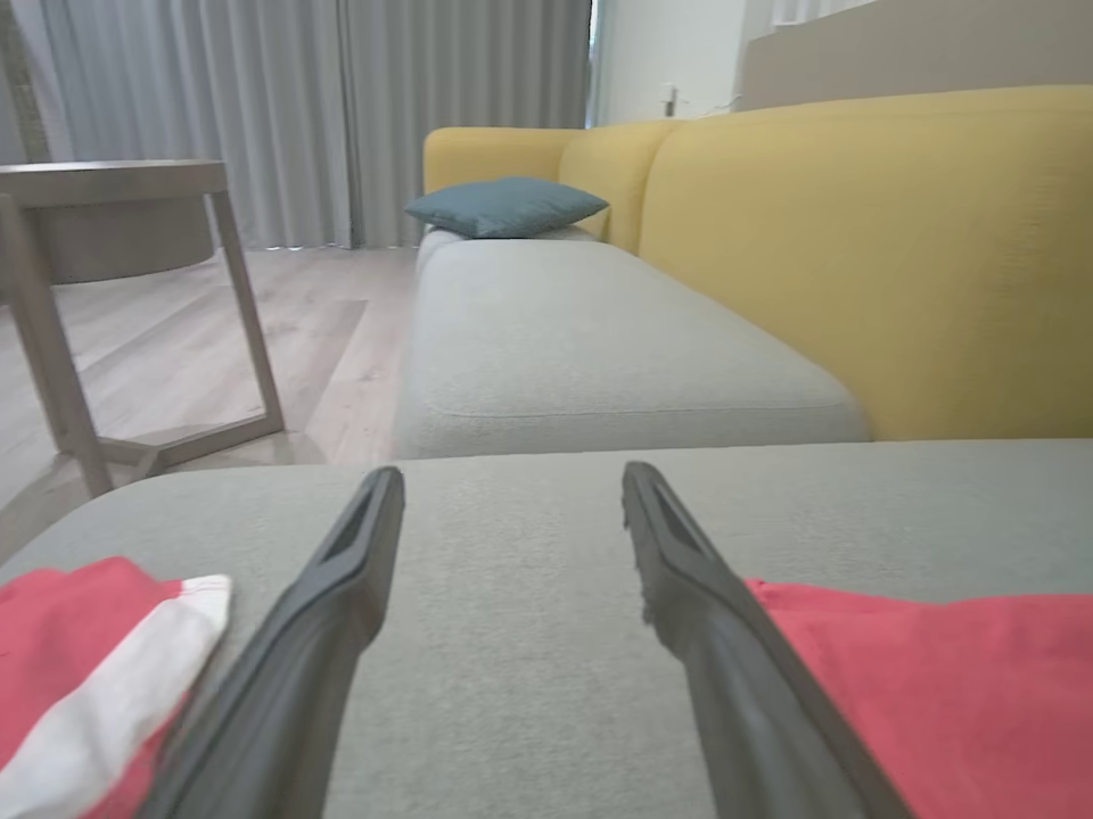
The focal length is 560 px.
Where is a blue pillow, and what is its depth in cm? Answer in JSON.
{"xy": [504, 206], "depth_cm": 161.4}
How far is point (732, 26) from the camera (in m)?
1.617
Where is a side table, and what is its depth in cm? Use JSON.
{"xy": [66, 206], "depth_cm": 73.8}
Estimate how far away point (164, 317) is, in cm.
206.5
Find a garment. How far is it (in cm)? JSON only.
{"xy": [976, 694], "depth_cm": 19.6}
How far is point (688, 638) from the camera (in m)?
0.079
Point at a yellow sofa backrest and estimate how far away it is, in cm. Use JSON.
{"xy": [921, 251], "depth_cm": 61.9}
